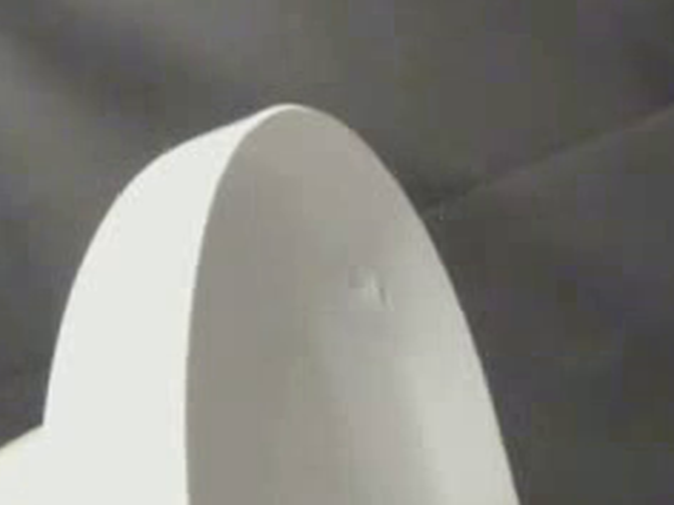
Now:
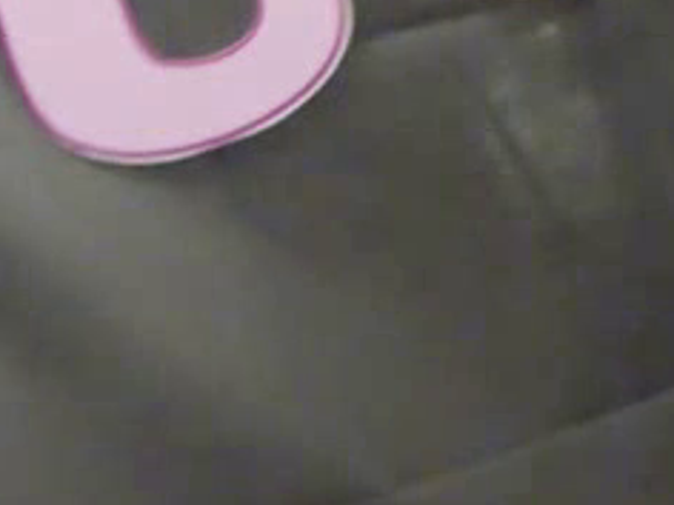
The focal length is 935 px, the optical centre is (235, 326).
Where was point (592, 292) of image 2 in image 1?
out of view
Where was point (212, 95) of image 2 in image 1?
out of view
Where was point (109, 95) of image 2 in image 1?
out of view
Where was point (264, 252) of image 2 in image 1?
out of view
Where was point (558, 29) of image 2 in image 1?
out of view
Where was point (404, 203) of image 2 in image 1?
out of view
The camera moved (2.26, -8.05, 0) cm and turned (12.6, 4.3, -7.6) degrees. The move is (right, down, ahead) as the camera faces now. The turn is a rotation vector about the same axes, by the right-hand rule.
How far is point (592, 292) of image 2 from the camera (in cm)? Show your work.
Match in image 1: out of view, so can't triangulate
Estimated depth: about 65.0 cm
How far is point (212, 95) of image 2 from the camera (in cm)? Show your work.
Match in image 1: out of view, so can't triangulate
Estimated depth: about 65.8 cm
